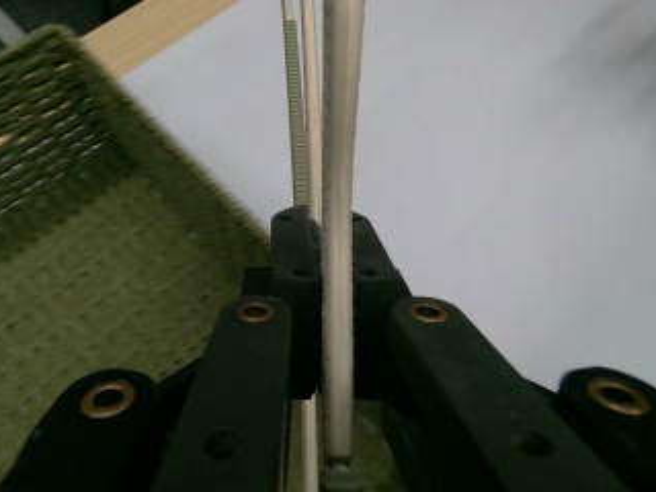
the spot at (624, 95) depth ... 0.445 m
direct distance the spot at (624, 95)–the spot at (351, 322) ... 0.481 m
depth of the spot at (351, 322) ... 0.083 m
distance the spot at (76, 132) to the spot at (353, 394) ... 0.339 m
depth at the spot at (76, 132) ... 0.333 m
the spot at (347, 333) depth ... 0.082 m
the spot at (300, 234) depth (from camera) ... 0.107 m
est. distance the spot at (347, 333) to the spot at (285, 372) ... 0.021 m
